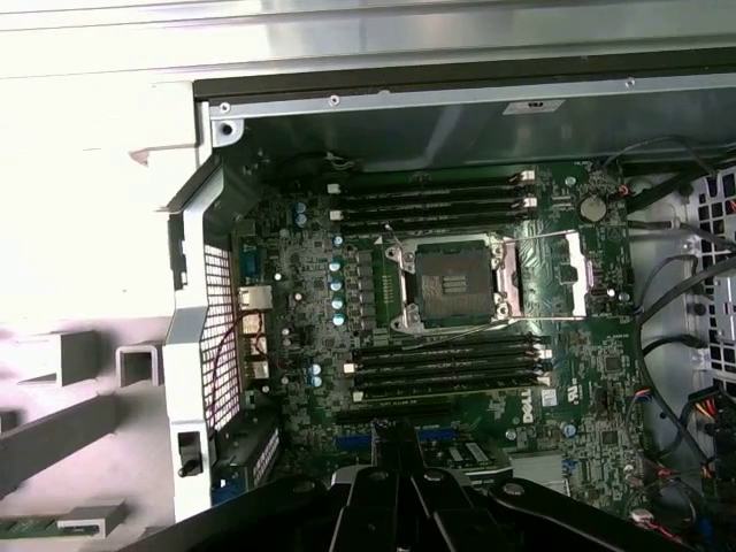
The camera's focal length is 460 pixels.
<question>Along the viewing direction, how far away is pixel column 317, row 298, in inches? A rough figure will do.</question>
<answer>14 inches</answer>
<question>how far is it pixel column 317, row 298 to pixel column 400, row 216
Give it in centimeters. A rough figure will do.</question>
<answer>9 centimeters</answer>
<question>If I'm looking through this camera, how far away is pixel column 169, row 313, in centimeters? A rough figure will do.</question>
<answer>37 centimeters</answer>
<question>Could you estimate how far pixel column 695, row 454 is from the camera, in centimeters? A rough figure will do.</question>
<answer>34 centimeters</answer>
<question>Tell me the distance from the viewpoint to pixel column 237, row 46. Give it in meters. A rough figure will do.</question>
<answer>0.37 meters</answer>
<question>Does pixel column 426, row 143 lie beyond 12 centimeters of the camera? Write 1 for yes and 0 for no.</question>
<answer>1</answer>
